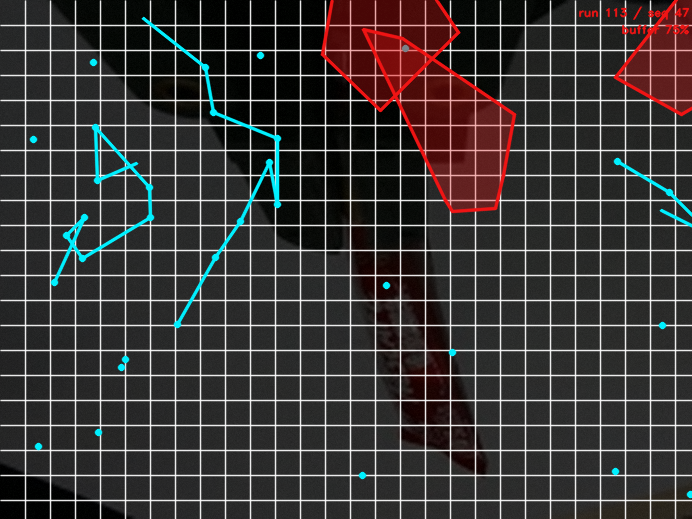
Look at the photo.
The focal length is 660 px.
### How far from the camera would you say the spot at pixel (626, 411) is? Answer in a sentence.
It's 0.331 metres away.

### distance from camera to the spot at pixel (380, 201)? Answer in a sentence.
The camera is 0.092 metres from the spot at pixel (380, 201).

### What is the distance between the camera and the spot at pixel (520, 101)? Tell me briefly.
Close to 0.211 metres.

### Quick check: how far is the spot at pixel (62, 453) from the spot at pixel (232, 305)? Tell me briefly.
Roughly 0.204 metres.

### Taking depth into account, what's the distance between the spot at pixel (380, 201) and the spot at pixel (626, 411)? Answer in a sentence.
The distance is about 0.291 metres.

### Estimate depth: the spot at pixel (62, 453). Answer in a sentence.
It's roughly 0.430 metres from the lens.

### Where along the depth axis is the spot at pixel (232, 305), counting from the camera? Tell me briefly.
Maybe 0.304 metres.

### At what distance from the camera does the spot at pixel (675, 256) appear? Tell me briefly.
0.250 metres.

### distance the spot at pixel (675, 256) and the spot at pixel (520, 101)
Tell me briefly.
Just about 0.097 metres.

